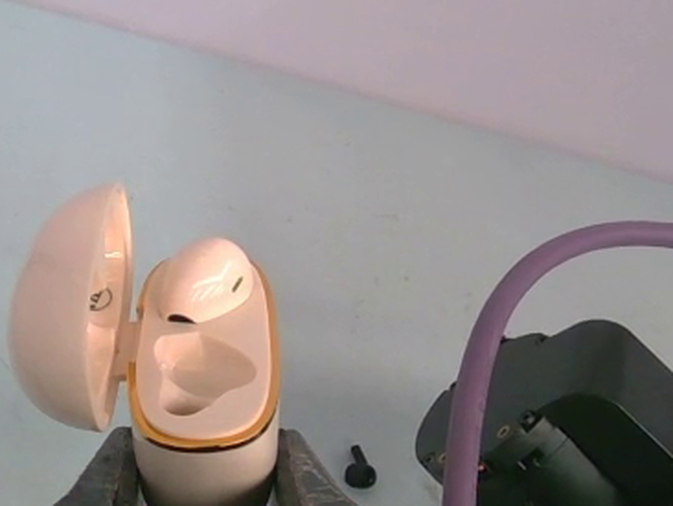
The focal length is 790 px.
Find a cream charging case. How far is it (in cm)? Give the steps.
Pixel: (197, 368)
Endpoints: (38, 232), (275, 459)
Size in the image = sqrt((275 - 38)^2 + (459 - 232)^2) = 328 px
Physical size: about 5.0 cm
Depth = focal length * physical size / size in the image = 790 * 5.0 / 328 = 12.0 cm
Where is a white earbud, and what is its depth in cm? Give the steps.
Pixel: (208, 280)
Endpoints: (155, 304), (247, 258)
Size in the image = sqrt((247 - 155)^2 + (304 - 258)^2) = 103 px
Physical size: about 1.7 cm
Depth = focal length * physical size / size in the image = 790 * 1.7 / 103 = 13.0 cm
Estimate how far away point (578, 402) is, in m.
0.208
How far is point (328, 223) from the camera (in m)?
0.620
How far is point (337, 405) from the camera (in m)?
0.501
